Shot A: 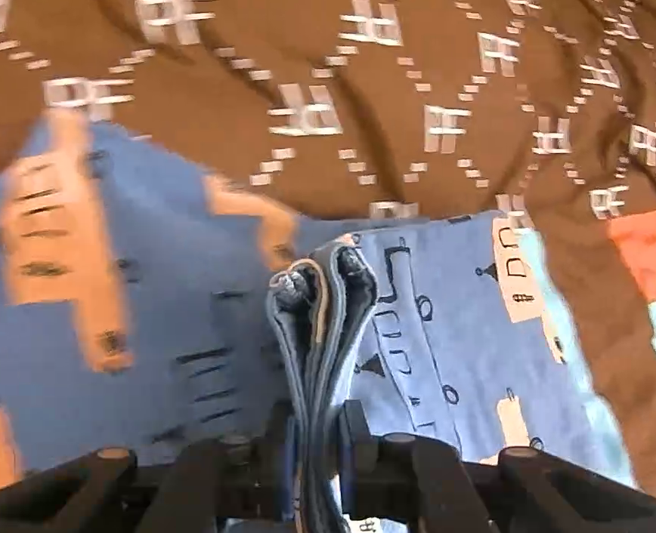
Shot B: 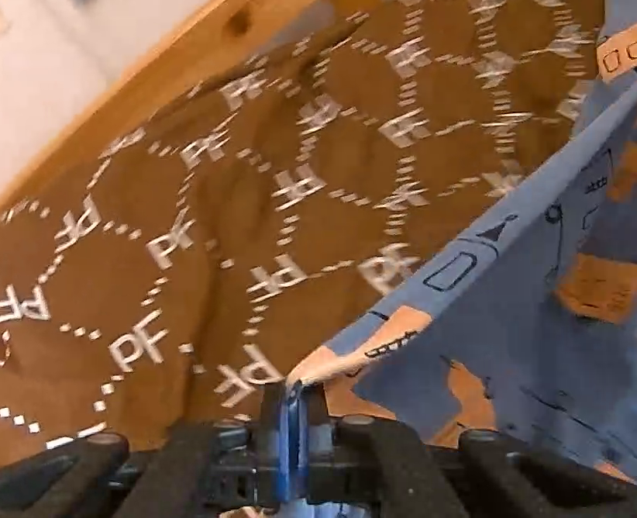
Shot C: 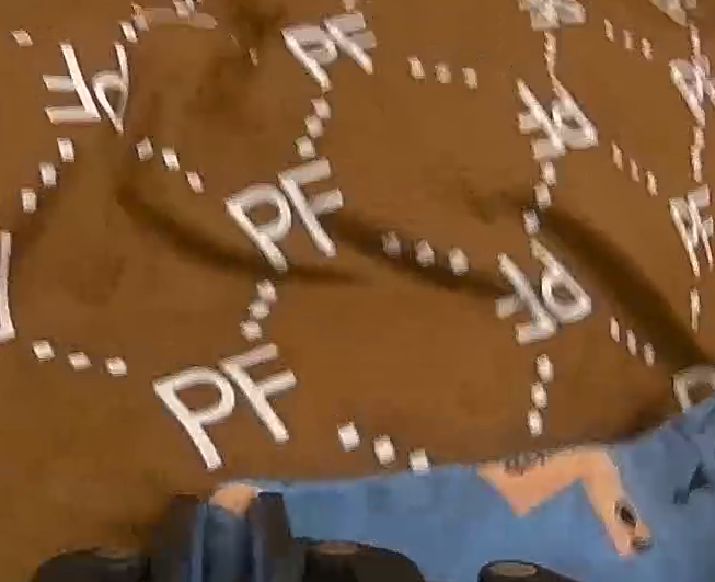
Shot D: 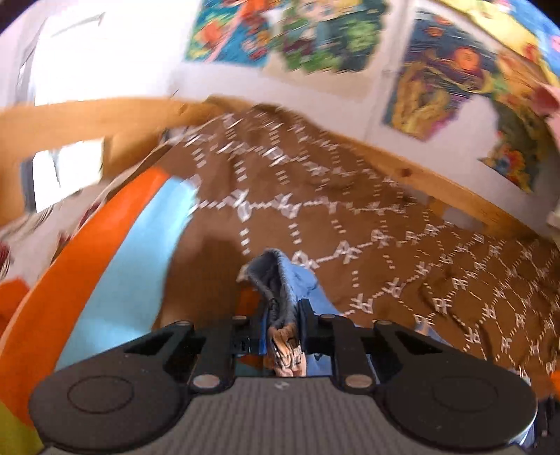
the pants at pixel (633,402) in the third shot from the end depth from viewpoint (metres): 0.255
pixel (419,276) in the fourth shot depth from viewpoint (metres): 0.372
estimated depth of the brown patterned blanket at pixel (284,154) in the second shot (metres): 0.402
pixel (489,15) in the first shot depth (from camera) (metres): 0.327
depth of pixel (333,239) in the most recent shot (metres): 0.327
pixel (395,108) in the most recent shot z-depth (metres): 0.527
